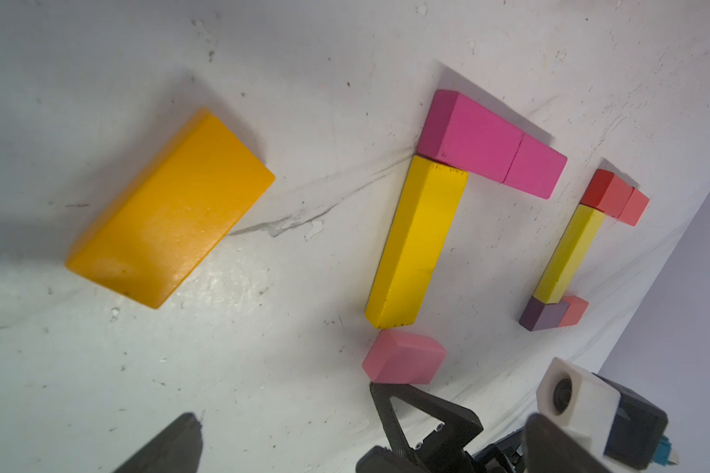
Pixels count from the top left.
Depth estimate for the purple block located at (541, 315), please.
Roughly 30.4 centimeters
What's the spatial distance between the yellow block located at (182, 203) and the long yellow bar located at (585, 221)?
Roughly 30.2 centimeters
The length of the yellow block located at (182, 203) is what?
Roughly 5.8 centimeters
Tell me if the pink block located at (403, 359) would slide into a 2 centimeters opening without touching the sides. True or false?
False
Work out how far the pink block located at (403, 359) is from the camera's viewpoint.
Roughly 20.6 centimeters
